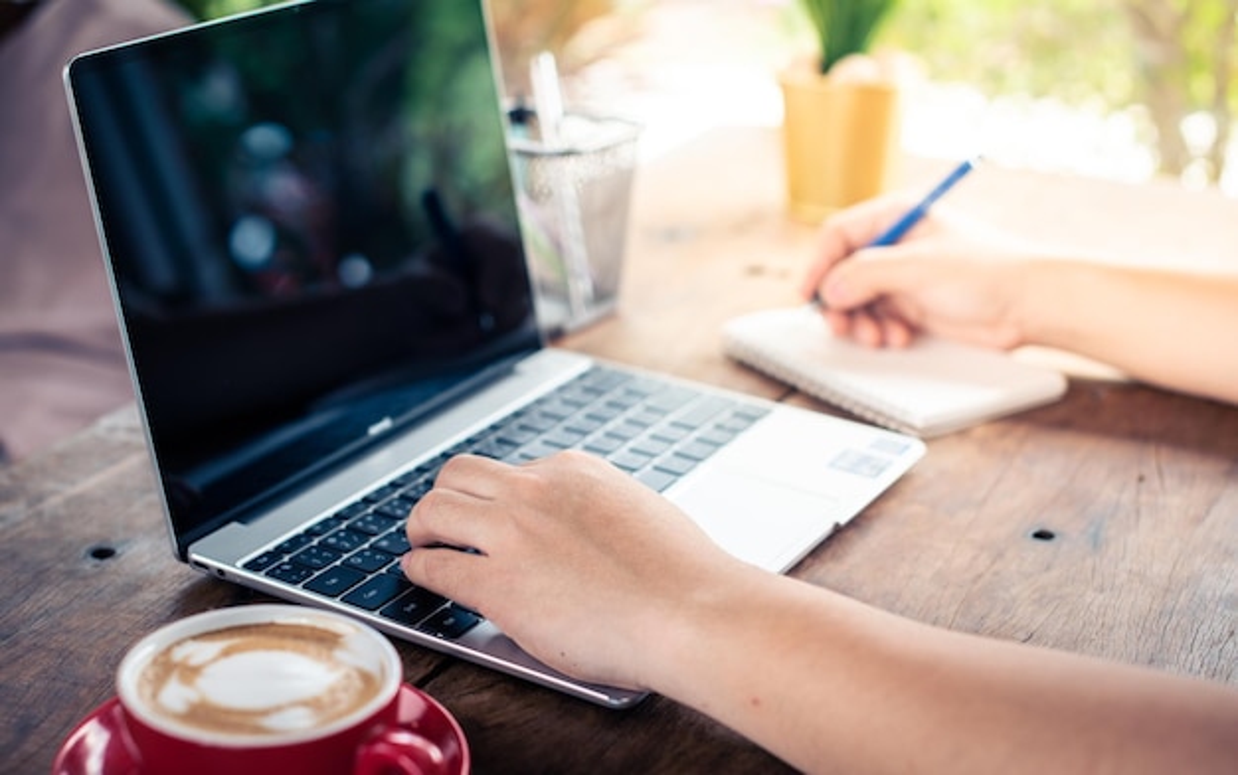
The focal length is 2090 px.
Tell me how far into the scene the yellow planter sits, measured from the camera.
Maybe 1332 millimetres.
Depth to the spiral notebook, please.
That's 1106 millimetres.
The laptop keyboard — depth?
The depth is 1047 millimetres.
Which one is less deep in the scene, pixel (267, 244) or the blue pen at pixel (916, 210)?
Pixel (267, 244) is closer to the camera.
Please report the distance between the lens and pixel (517, 418).
Roughly 1065 millimetres from the viewpoint.
Can you tell how far pixel (481, 422) is from the camera?
It's roughly 1058 millimetres from the lens.
